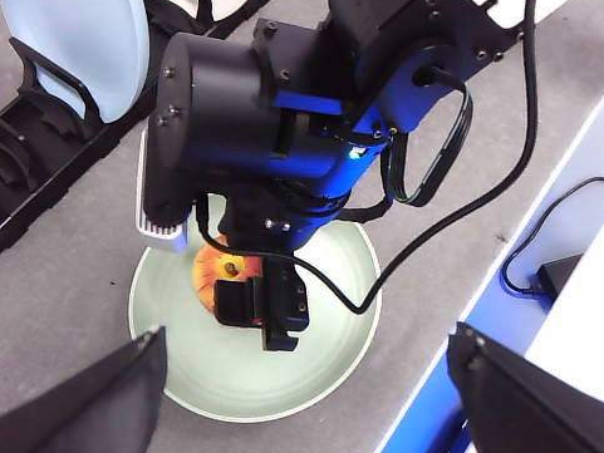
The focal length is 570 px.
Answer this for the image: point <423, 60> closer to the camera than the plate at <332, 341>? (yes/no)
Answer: yes
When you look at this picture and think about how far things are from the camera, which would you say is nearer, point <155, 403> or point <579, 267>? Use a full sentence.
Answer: Between point <155, 403> and point <579, 267>, the one more in the foreground is point <155, 403>.
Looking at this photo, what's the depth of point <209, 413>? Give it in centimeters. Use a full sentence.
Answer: The z-distance from the camera to point <209, 413> is 41.3 cm.
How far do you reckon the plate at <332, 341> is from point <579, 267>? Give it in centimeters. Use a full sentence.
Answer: From the plate at <332, 341> to point <579, 267> it is 20.5 cm.
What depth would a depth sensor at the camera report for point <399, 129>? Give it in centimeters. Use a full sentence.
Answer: The estimated depth of point <399, 129> from the camera is 26.3 cm.
